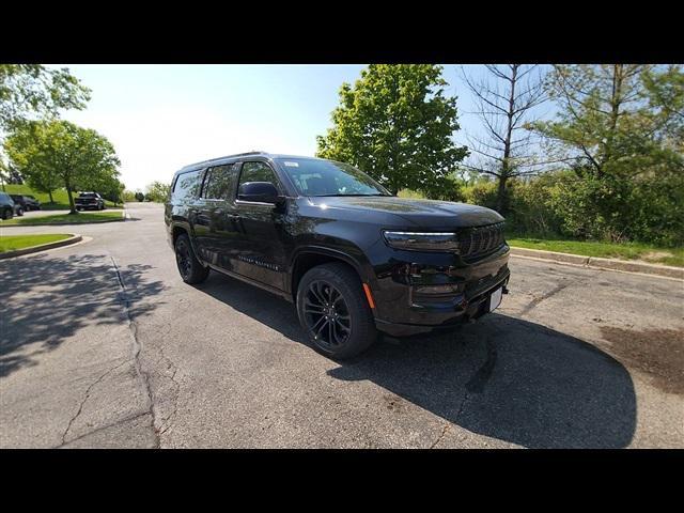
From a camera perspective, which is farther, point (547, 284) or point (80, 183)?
point (80, 183)

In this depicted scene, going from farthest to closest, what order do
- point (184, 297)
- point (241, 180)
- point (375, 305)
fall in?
1. point (184, 297)
2. point (241, 180)
3. point (375, 305)

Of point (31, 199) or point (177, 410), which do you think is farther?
point (31, 199)

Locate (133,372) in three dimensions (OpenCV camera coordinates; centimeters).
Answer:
(-185, 102, 275)

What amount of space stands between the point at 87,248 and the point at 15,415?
351 inches

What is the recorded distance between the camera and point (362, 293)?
2.64 m

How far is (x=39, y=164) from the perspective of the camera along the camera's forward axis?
2084cm

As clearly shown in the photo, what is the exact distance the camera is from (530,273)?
5.91m

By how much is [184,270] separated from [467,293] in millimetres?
4782

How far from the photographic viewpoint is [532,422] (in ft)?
6.76

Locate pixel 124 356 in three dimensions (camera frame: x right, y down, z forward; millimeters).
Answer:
(-2117, 973, 3025)

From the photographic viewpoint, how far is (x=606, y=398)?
91.1 inches

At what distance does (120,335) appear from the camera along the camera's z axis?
137 inches

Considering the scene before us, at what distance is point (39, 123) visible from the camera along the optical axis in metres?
10.0

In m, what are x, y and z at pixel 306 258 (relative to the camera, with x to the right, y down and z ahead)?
(-0.36, 0.02, 3.09)

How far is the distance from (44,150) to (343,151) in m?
19.3

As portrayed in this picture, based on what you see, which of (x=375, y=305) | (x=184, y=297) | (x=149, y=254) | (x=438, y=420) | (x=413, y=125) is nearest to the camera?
(x=438, y=420)

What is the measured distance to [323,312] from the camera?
2.95 m

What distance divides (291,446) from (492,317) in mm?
2841

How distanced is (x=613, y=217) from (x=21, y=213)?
1423 inches

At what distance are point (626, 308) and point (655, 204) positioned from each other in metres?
6.61

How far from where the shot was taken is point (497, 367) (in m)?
2.72

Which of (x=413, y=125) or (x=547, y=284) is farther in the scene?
(x=413, y=125)
